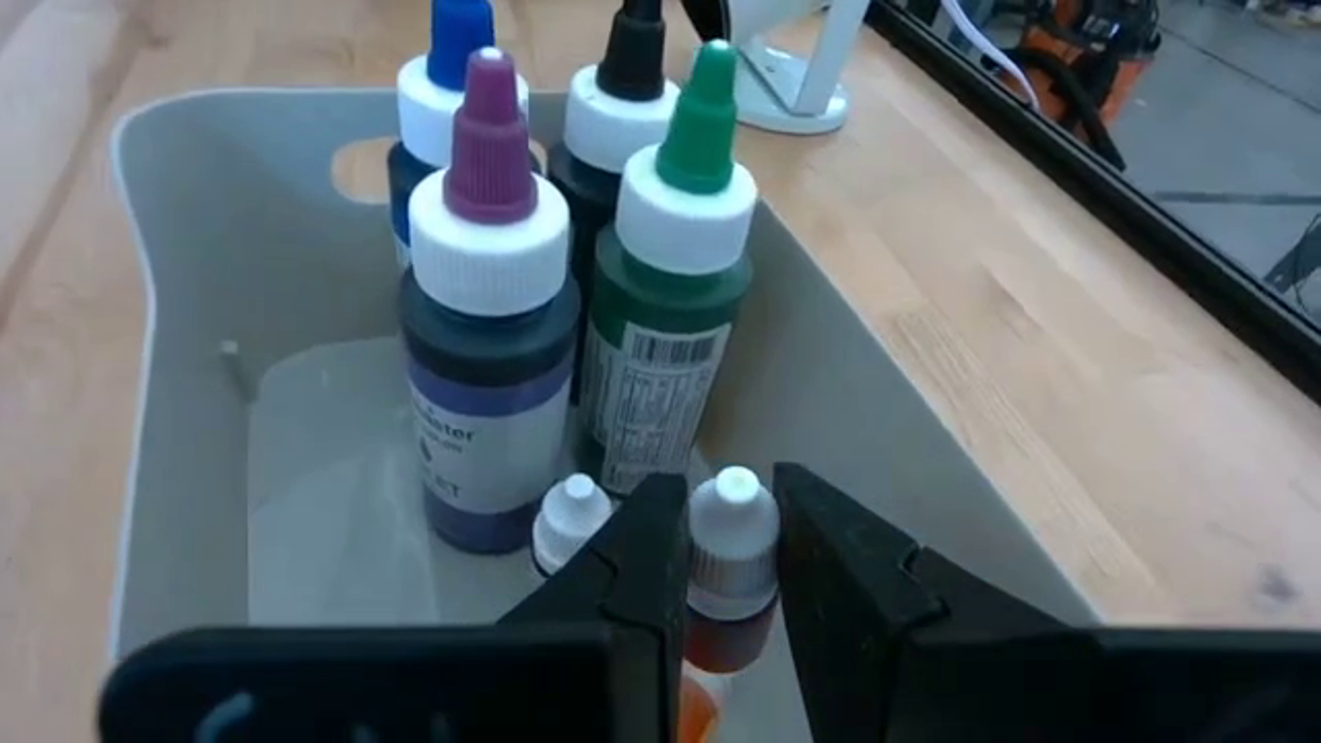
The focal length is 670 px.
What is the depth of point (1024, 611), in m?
0.061
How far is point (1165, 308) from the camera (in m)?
0.333
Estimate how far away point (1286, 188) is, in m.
2.426
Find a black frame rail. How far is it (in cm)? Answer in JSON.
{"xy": [1222, 287], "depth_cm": 33.6}
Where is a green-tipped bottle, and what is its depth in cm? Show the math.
Location: (671, 277)
Edges: (597, 259), (751, 278)
Apparent size = √((751 - 597)² + (278 - 259)²) = 155 px
Actual size ≈ 3.2 cm
Distance = focal length · actual size / apparent size = 670 · 3.2 / 155 = 13.8 cm
